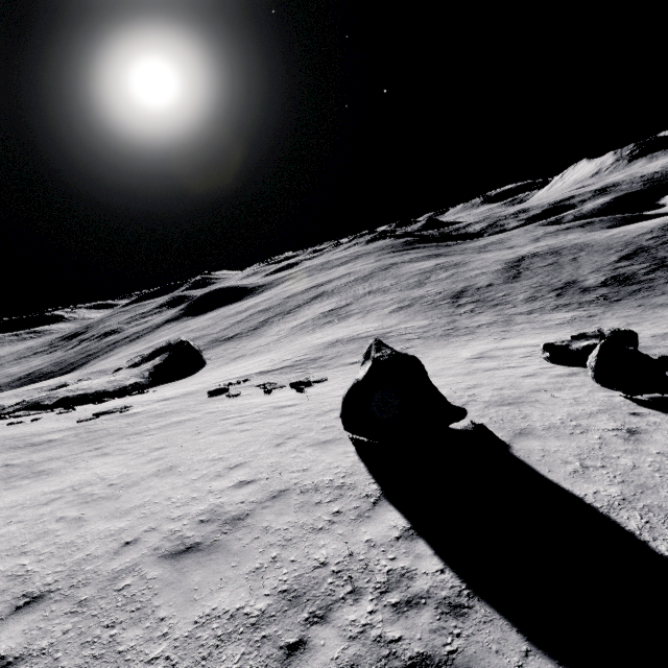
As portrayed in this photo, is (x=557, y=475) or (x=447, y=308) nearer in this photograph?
(x=557, y=475)

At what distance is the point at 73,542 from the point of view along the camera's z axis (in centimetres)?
661

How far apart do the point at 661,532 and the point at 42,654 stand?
27.9ft

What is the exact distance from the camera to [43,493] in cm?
910

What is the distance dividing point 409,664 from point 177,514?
526 centimetres

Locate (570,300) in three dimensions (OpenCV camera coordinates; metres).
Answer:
(22.69, -3.26, 32.06)

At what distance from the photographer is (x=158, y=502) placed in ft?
24.7

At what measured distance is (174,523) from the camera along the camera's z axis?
6625 mm

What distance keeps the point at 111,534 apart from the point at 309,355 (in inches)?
902

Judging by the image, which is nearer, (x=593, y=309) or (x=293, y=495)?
(x=293, y=495)

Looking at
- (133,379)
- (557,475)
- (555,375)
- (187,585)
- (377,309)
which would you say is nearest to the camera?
(187,585)

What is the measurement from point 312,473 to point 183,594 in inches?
128

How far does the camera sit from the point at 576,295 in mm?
32656

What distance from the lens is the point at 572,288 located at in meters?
34.9

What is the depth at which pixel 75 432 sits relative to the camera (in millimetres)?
15836

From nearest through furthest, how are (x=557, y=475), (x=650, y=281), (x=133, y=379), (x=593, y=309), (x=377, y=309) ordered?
(x=557, y=475), (x=593, y=309), (x=650, y=281), (x=133, y=379), (x=377, y=309)

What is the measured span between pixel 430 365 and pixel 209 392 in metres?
13.2

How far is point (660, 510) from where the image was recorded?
16.5 feet

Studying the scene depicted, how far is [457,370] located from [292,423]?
9.30 meters

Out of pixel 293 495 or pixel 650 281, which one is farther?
pixel 650 281

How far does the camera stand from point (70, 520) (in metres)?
7.47

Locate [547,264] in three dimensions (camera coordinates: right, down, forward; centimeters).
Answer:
(2928, -952, 4581)

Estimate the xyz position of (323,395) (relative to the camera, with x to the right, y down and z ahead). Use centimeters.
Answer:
(-49, 276, 1508)
